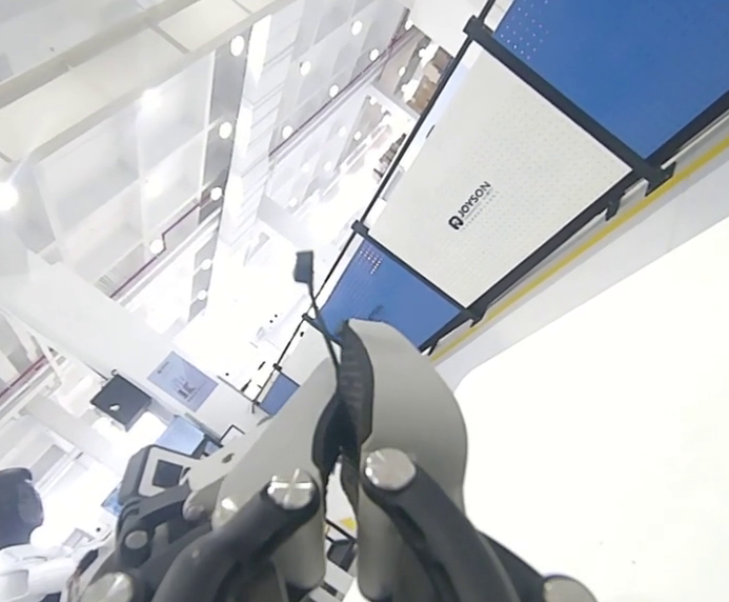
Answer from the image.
| point [217, 197] z-depth | 10.3 meters. |
| point [585, 22] z distance from camera | 2.1 meters. |
| camera proximity point [304, 217] vs point [509, 168] | Point [509, 168]. |
| front-most of point [660, 237], point [604, 132] | Point [660, 237]. |
| point [469, 299] distance from lens | 3.3 meters. |
